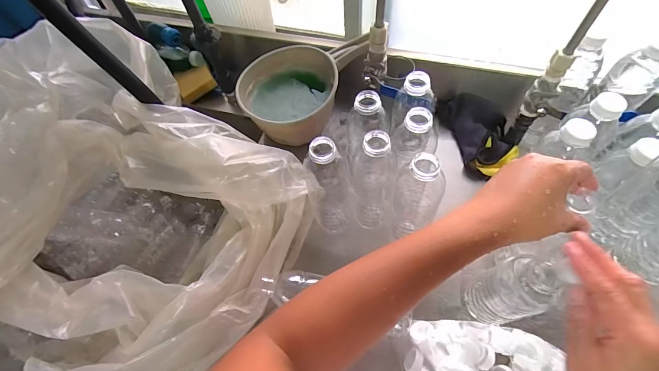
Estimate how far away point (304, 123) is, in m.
0.582
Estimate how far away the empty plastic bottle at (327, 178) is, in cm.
49.0
